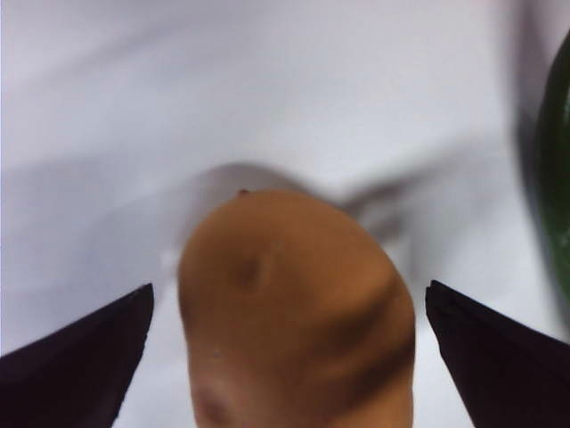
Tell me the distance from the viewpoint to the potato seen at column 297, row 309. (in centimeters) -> 8.9
